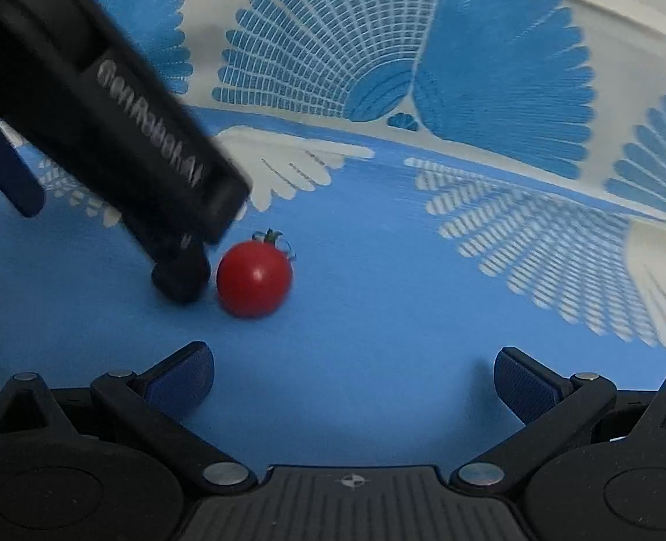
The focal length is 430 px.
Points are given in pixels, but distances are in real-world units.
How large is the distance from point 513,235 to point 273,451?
0.558 ft

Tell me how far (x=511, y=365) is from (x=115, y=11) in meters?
0.384

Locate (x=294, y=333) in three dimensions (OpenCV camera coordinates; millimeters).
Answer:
(-16, 25, 173)

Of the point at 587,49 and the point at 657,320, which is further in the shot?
the point at 587,49

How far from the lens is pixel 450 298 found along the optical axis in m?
0.191

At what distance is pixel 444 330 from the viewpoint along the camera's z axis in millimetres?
177

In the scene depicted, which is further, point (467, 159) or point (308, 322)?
point (467, 159)

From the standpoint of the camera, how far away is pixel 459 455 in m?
0.134

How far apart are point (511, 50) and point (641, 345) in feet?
0.662

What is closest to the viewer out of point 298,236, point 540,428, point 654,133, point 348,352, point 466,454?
point 540,428

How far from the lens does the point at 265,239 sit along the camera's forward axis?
0.195 metres

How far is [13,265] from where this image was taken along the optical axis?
0.630 ft

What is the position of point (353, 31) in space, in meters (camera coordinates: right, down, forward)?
(0.012, -0.161, 0.262)

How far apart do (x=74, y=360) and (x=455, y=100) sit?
271 millimetres

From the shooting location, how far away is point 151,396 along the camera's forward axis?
0.096 metres

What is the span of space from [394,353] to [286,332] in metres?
0.044

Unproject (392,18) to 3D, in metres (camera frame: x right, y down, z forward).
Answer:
(0.038, -0.168, 0.253)

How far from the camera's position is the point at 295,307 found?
183 mm

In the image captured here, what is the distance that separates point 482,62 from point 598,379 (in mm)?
238

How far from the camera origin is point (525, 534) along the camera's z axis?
44 millimetres

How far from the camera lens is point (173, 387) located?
0.108 meters

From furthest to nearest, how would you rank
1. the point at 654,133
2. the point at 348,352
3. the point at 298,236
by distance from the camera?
the point at 654,133
the point at 298,236
the point at 348,352

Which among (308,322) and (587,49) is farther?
(587,49)
